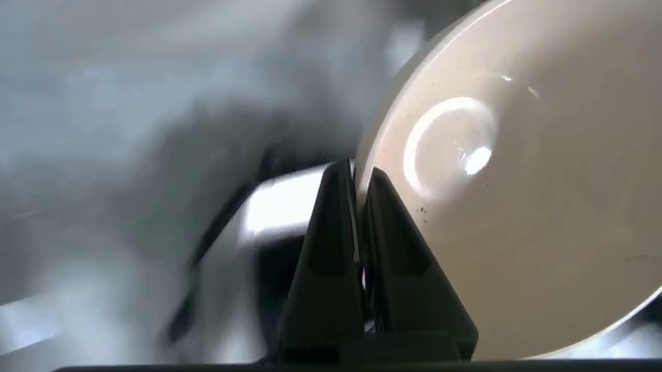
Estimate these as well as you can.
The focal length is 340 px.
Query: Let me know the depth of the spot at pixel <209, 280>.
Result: 53.7 cm.
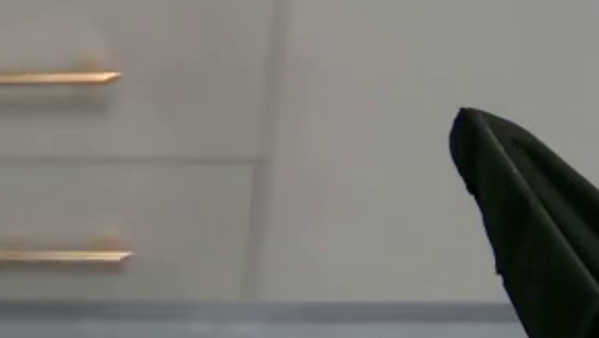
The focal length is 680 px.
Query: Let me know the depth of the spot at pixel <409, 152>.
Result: 65.9 cm.
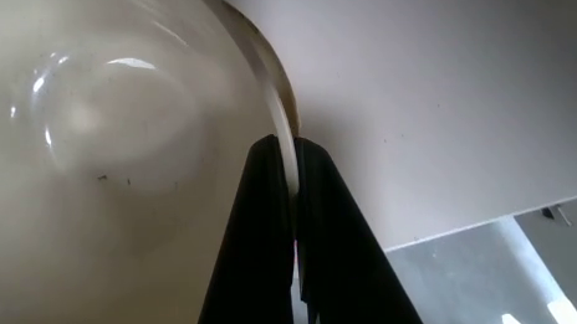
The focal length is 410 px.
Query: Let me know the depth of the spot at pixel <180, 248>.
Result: 17.2 cm.
